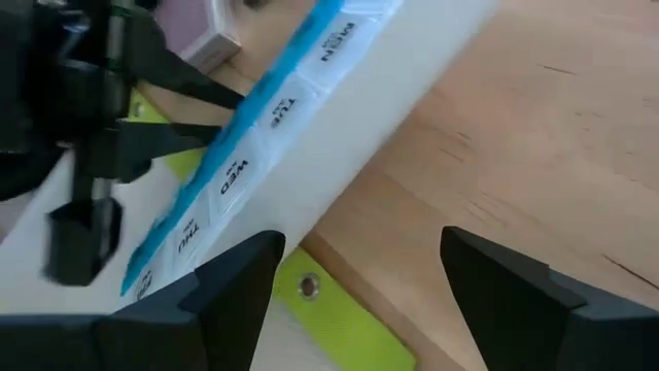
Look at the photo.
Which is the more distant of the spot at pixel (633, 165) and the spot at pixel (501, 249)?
The spot at pixel (633, 165).

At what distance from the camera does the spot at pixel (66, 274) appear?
Around 6.3 inches.

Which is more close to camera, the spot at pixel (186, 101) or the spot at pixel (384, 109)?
The spot at pixel (384, 109).

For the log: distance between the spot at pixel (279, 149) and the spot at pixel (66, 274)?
Around 5.4 inches.

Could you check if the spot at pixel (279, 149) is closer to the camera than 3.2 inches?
No.

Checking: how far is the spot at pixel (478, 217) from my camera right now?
Around 5.1 inches.

